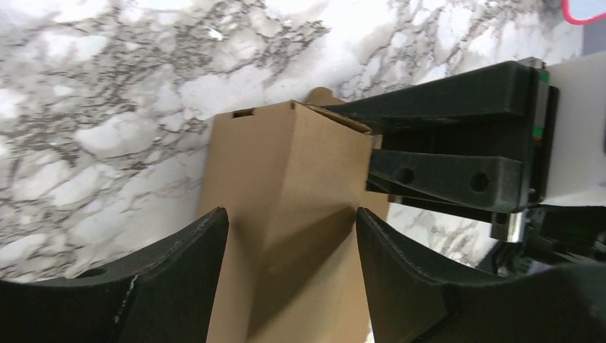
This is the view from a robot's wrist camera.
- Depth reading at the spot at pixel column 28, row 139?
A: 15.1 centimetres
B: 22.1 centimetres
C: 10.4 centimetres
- A: 15.1 centimetres
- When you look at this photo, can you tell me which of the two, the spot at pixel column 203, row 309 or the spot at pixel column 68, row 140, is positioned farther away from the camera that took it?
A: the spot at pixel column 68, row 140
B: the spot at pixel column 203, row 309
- A: the spot at pixel column 68, row 140
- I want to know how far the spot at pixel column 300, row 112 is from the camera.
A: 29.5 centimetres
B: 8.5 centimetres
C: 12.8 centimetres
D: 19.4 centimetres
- C: 12.8 centimetres
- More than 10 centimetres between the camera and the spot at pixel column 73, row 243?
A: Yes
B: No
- A: Yes
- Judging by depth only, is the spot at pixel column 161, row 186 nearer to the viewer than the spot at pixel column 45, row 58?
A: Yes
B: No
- B: No
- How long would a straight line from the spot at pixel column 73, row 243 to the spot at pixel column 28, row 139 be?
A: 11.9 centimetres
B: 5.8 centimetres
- B: 5.8 centimetres
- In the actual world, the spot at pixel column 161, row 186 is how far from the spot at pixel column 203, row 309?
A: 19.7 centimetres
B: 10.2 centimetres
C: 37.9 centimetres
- B: 10.2 centimetres
